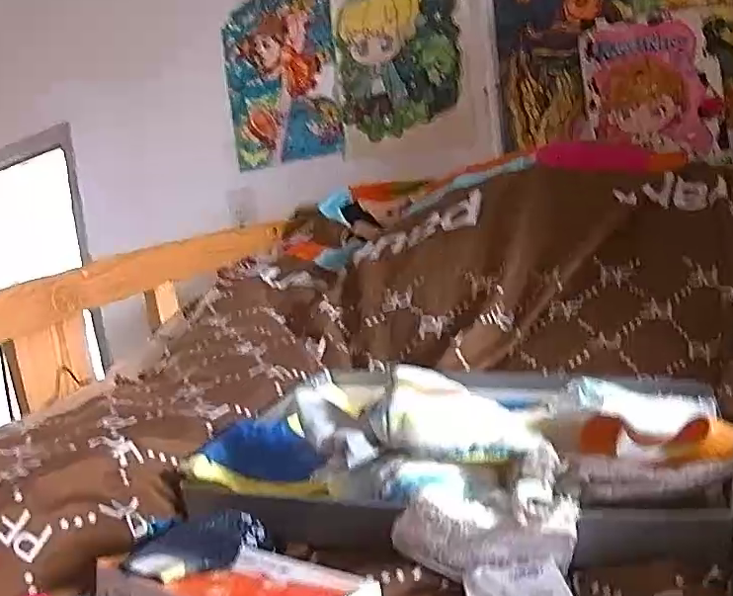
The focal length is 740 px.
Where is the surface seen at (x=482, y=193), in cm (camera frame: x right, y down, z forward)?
(14.8, -13.9, 94.7)

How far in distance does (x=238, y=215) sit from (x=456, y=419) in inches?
47.30

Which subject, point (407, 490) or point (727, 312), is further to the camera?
point (727, 312)

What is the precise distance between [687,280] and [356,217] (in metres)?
0.640

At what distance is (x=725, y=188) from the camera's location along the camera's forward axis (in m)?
0.824

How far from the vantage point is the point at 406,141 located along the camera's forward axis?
139.8cm

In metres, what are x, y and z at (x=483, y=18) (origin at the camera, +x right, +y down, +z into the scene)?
(0.203, -0.534, 1.304)

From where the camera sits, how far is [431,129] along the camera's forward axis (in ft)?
4.513

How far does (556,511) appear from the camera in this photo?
0.348 metres

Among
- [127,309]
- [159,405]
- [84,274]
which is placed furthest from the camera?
[127,309]

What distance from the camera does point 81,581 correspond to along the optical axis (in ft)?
1.248

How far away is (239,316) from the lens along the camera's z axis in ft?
2.836

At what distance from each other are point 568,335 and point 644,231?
186mm

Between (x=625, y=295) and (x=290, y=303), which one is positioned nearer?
(x=625, y=295)

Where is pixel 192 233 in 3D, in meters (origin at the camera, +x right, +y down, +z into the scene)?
(-0.389, -0.152, 1.613)

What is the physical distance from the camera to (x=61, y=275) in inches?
31.15

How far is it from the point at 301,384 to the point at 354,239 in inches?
22.84

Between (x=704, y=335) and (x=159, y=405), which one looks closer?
(x=159, y=405)

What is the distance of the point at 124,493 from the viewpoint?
0.442 m

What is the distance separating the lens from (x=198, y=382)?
25.67 inches

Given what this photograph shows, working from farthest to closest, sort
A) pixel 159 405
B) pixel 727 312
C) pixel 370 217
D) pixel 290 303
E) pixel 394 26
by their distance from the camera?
pixel 394 26 → pixel 370 217 → pixel 290 303 → pixel 727 312 → pixel 159 405

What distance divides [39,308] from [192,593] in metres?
0.542

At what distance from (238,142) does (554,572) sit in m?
1.330
